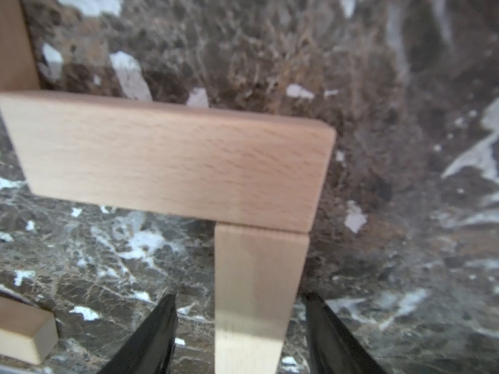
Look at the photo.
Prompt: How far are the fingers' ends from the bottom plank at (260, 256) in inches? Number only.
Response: 1.6

